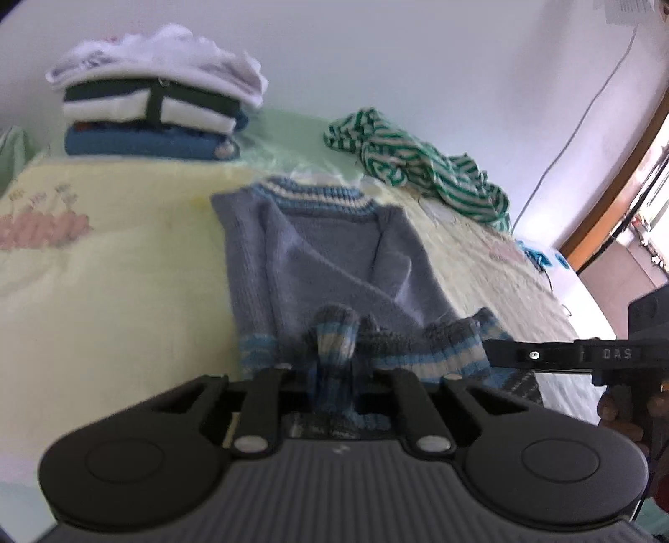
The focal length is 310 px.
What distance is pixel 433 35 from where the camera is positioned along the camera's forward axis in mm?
453

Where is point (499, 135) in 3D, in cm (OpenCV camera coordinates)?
(41.1, -37.8, 68.7)

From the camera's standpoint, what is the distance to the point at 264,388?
3.35 inches

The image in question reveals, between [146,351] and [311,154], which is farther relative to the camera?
[311,154]

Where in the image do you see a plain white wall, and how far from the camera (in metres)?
(418, 63), 0.501 metres

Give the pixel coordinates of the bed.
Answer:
(117, 293)

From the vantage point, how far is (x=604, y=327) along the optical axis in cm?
84.9

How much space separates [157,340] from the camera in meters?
0.17

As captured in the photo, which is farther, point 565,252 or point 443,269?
point 565,252

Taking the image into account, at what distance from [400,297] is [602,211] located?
4.807 feet

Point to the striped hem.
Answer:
(443, 355)

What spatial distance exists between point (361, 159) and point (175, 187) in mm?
295

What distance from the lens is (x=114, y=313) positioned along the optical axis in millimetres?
163

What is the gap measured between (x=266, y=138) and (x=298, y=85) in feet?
0.50

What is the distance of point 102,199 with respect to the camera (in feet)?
0.72

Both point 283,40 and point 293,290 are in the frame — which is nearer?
point 293,290

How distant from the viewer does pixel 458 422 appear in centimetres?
7.5

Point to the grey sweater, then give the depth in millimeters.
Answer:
[326,259], 250 millimeters

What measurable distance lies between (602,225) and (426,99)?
123.8cm

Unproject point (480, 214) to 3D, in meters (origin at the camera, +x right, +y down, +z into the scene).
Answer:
(0.241, -0.113, 0.508)

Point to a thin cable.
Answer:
[592, 102]

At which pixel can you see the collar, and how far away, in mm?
(318, 199), 316 mm

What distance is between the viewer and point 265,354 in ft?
0.57
